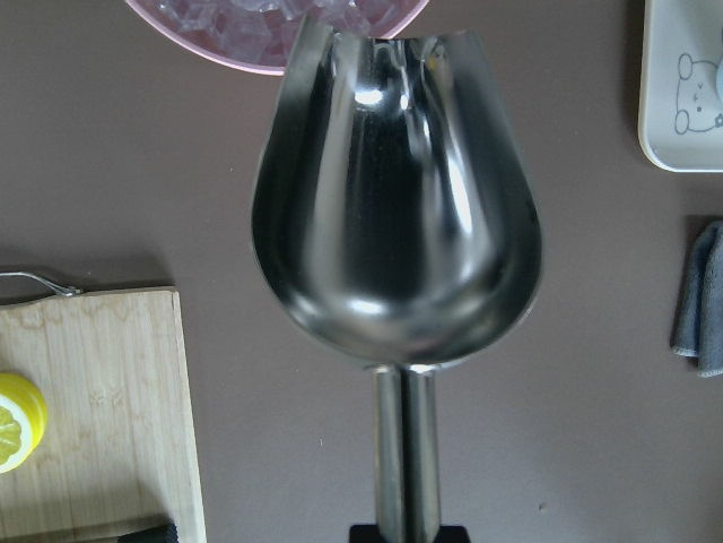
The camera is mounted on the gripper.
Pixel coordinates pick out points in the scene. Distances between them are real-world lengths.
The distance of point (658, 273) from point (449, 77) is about 35.5 cm.
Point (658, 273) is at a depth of 41.7 cm.
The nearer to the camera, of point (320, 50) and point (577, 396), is point (320, 50).
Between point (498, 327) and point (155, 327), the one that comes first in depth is point (498, 327).
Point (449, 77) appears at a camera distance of 13.8 cm.
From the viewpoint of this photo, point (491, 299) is 14.4 cm away.
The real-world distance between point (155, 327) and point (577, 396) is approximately 32.8 cm.
